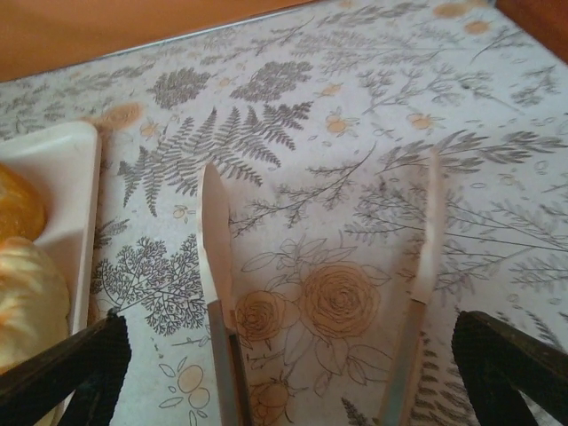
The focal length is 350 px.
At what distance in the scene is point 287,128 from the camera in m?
0.255

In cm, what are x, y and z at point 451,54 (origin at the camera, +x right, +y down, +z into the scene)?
(13.4, -13.0, 27.6)

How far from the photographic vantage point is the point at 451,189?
0.653 ft

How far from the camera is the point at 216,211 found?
0.195 meters

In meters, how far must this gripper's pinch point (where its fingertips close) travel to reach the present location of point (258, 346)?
0.076

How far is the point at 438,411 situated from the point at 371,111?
0.629 ft

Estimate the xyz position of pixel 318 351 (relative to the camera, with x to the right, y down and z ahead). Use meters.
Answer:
(0.015, 0.062, 0.159)

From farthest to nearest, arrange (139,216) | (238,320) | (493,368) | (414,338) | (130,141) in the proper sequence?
(130,141), (139,216), (238,320), (414,338), (493,368)

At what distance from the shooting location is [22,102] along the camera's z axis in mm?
346

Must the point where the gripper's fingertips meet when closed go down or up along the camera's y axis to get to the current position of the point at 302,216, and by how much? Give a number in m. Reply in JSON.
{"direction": "up", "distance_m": 0.032}

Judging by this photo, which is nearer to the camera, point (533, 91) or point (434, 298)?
point (434, 298)

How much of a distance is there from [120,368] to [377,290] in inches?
4.72

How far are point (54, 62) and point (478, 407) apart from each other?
1.709ft

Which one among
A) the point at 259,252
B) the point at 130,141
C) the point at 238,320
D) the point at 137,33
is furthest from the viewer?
the point at 137,33

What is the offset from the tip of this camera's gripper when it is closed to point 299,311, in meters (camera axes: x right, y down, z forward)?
(0.005, 0.015, 0.075)

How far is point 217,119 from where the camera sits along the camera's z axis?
0.903 feet

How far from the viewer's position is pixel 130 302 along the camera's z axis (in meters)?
0.190

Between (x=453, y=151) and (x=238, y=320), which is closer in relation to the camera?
(x=238, y=320)

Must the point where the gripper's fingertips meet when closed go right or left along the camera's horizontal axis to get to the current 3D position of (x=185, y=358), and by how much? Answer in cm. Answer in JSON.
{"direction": "left", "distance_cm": 5.0}

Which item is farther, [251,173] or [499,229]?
[251,173]

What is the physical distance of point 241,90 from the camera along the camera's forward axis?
0.962 feet

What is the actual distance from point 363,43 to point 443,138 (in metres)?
0.136

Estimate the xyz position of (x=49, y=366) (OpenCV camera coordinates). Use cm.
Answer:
(-4.6, 2.9, 6.6)

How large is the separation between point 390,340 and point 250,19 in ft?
1.183

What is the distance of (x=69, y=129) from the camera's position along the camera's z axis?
28.2 centimetres

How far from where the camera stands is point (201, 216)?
174 millimetres

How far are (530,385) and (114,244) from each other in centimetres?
21.5
